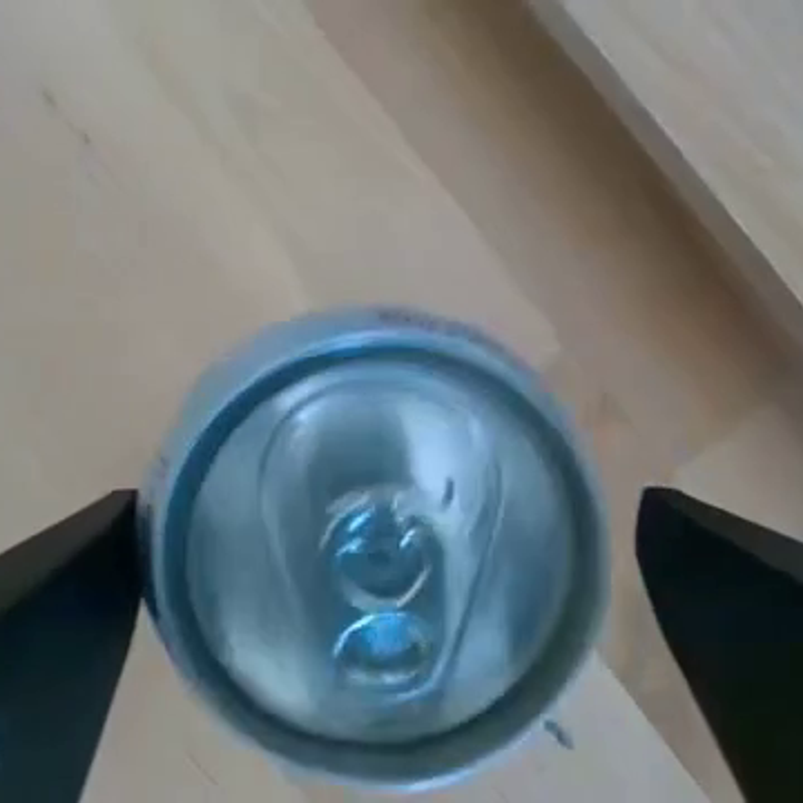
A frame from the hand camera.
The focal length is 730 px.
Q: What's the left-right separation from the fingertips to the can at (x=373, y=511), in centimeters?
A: Left: 0.4 cm.
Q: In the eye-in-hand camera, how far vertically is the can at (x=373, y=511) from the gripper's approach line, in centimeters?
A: Up: 0.8 cm.
